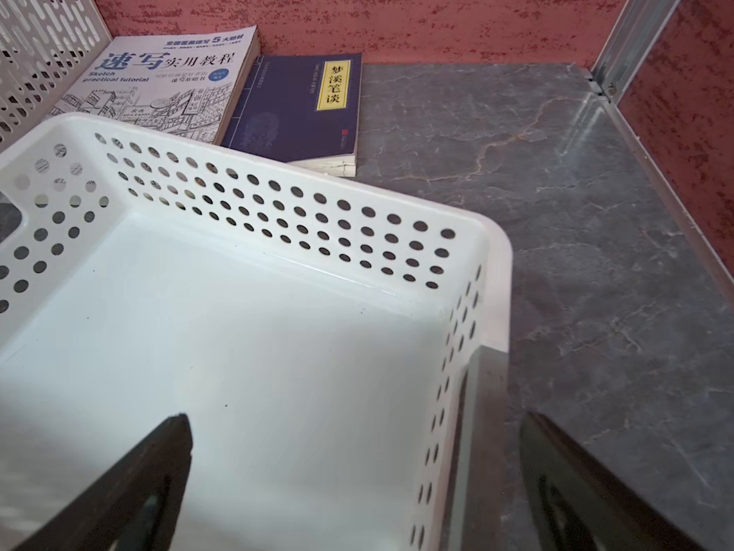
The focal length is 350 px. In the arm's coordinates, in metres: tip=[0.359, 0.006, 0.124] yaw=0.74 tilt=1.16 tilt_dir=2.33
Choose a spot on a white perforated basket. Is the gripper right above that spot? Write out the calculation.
White perforated basket: pixel (288, 214)
Where the gripper would land: (358, 491)
Error right in the image ≈ -0.044 m
Error up in the image ≈ 0.135 m
Image right, in the arm's axes = (cos(yaw), sin(yaw)) = (cos(0.74), sin(0.74)) = (0.738, 0.674)
Image up, in the arm's axes = (-sin(yaw), cos(yaw)) = (-0.674, 0.738)
Move = error right * image right + error up * image up = -0.044 * (0.738, 0.674) + 0.135 * (-0.674, 0.738) = (-0.123, 0.070) m
Target = tip + move = (0.359, 0.006) + (-0.123, 0.070) = (0.236, 0.076) m
Distance to move = sqrt((-0.123)^2 + 0.070^2) = 0.142 m
Lined up (within 0.02 m)? 0.142 >= 0.02, so no
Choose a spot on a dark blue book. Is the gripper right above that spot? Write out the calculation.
Dark blue book: pixel (298, 111)
Where the gripper would land: (358, 491)
Error right in the image ≈ -0.058 m
Error up in the image ≈ 0.297 m
Image right, in the arm's axes = (cos(yaw), sin(yaw)) = (cos(0.74), sin(0.74)) = (0.738, 0.674)
Image up, in the arm's axes = (-sin(yaw), cos(yaw)) = (-0.674, 0.738)
Move = error right * image right + error up * image up = -0.058 * (0.738, 0.674) + 0.297 * (-0.674, 0.738) = (-0.243, 0.180) m
Target = tip + move = (0.359, 0.006) + (-0.243, 0.180) = (0.116, 0.186) m
Distance to move = sqrt((-0.243)^2 + 0.180^2) = 0.302 m
Lined up (within 0.02 m)? 0.302 >= 0.02, so no
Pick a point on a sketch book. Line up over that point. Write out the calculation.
Sketch book: pixel (165, 84)
Where the gripper would land: (358, 491)
Error right in the image ≈ -0.208 m
Error up in the image ≈ 0.340 m
Image right, in the arm's axes = (cos(yaw), sin(yaw)) = (cos(0.74), sin(0.74)) = (0.738, 0.674)
Image up, in the arm's axes = (-sin(yaw), cos(yaw)) = (-0.674, 0.738)
Move = error right * image right + error up * image up = -0.208 * (0.738, 0.674) + 0.340 * (-0.674, 0.738) = (-0.383, 0.111) m
Target = tip + move = (0.359, 0.006) + (-0.383, 0.111) = (-0.024, 0.117) m
Distance to move = sqrt((-0.383)^2 + 0.111^2) = 0.399 m
Already lined up (within 0.02 m)? 0.399 >= 0.02, so no
